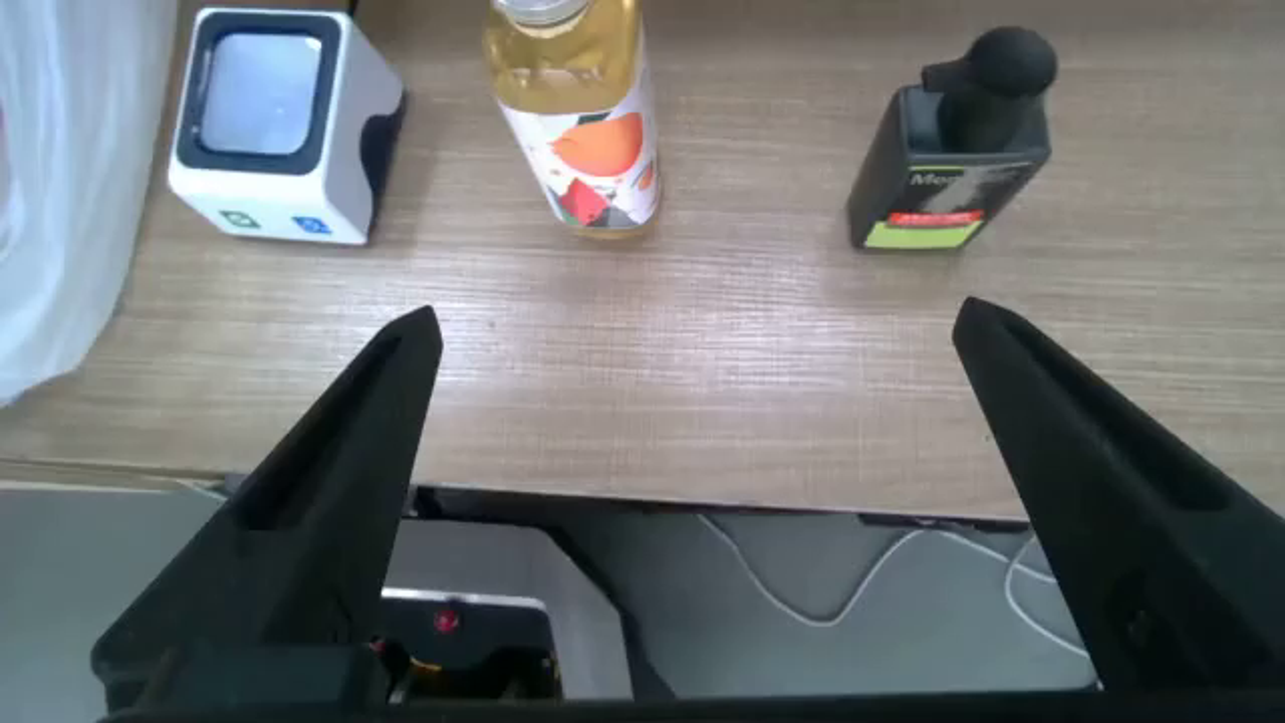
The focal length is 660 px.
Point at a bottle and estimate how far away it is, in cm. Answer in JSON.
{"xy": [565, 43], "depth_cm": 24.1}
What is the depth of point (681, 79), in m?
0.41
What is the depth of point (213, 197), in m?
0.36
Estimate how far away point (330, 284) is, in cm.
39.1
